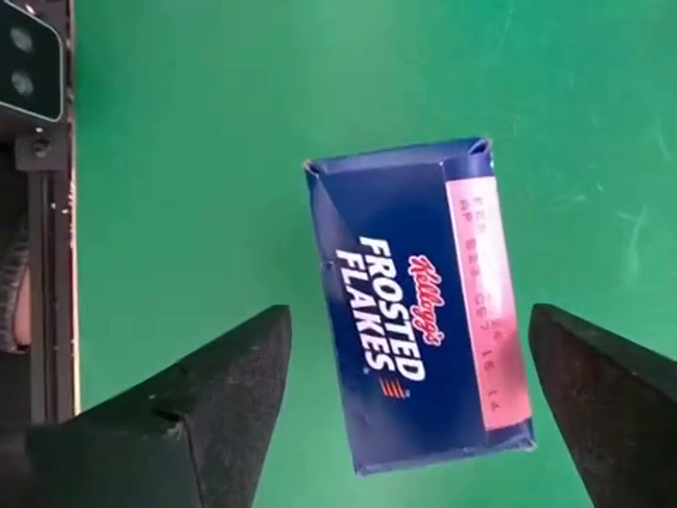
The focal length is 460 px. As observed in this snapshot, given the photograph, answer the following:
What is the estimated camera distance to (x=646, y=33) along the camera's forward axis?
0.703 feet

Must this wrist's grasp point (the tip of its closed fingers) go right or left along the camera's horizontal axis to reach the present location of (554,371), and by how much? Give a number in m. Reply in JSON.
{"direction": "right", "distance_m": 0.025}

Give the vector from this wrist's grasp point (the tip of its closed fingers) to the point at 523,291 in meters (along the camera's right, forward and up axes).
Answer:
(0.072, 0.115, 0.000)

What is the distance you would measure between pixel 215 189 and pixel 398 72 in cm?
10.6

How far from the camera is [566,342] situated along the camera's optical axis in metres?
0.087

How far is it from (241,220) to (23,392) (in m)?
0.133

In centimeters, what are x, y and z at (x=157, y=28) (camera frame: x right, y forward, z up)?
(-8.7, 23.1, 10.9)

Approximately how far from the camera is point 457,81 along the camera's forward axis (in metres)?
0.221

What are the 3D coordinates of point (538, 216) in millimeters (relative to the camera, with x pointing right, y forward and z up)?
(99, 221, 19)

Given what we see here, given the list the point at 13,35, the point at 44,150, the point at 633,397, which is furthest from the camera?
the point at 44,150

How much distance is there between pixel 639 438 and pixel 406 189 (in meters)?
0.058

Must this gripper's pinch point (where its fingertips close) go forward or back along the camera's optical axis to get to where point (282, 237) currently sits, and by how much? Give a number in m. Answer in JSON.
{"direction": "forward", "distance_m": 0.121}

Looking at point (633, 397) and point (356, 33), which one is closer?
point (633, 397)

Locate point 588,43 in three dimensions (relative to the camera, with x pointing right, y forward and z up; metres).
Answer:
(0.124, 0.216, 0.104)

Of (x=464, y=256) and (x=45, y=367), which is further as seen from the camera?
(x=45, y=367)

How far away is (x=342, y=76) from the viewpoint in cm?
22.5

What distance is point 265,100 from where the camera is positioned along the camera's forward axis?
228 mm

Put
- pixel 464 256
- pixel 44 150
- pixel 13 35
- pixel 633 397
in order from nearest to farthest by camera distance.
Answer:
pixel 633 397, pixel 464 256, pixel 13 35, pixel 44 150

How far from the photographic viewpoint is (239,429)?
7.9cm

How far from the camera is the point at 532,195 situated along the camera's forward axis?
221mm

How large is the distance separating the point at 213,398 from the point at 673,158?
9.69 inches

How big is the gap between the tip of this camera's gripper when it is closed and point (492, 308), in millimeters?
21

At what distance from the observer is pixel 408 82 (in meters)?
0.223

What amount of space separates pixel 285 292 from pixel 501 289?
0.150m

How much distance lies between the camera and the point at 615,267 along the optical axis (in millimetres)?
218

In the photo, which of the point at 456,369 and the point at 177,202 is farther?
the point at 177,202

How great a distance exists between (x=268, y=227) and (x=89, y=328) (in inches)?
3.95
